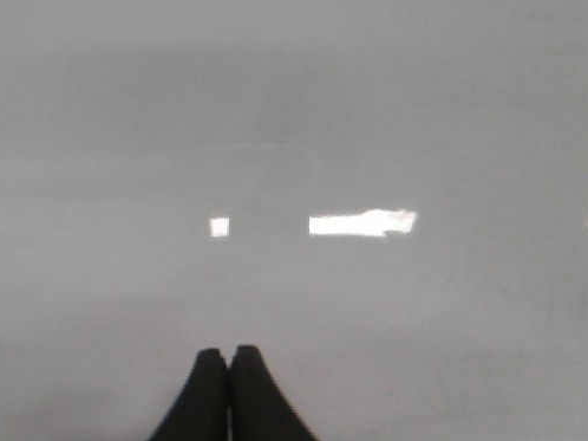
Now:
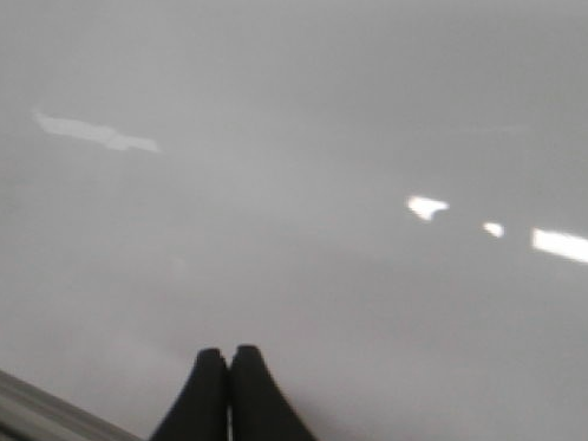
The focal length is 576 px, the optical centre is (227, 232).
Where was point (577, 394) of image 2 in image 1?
[188, 313]
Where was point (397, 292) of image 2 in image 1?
[13, 276]
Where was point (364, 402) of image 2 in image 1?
[21, 396]
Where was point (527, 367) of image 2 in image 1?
[142, 305]
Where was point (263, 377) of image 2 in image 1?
on the gripper
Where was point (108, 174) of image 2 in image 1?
out of view
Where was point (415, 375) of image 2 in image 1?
[56, 350]
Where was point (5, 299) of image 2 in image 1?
out of view
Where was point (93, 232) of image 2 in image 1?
out of view
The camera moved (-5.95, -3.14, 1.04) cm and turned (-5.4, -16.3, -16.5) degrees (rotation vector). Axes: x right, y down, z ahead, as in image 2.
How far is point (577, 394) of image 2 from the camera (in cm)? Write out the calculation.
In image 1: (188, 313)
Lens distortion: small
Corrected for the turn = (188, 313) rotated by (5.4, 16.3, 16.5) degrees = (337, 269)
Parallax in x = 337 − 577 = -240 px
Pixels from centre = 337 − 227 = 110 px
Depth = (focal length × move right − pixels from centre × move ahead) / parallax = (576 × (-5.95) − 110 × 1.04) / (-240) = (-3427.2 − 114.4) / (-240) = -3541.6 / (-240) = 14.8 cm
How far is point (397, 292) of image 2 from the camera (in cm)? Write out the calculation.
In image 1: (13, 276)
Lens distortion: small
Corrected for the turn = (13, 276) rotated by (5.4, 16.3, 16.5) degrees = (188, 185)
Parallax in x = 188 − 397 = -209 px
Pixels from centre = 188 − 227 = -39 px
Depth = (focal length × move right − pixels from centre × move ahead) / parallax = (576 × (-5.95) − (-39) × 1.04) / (-209) = (-3427.2 − (-40.56)) / (-209) = -3386.64 / (-209) = 16.2 cm
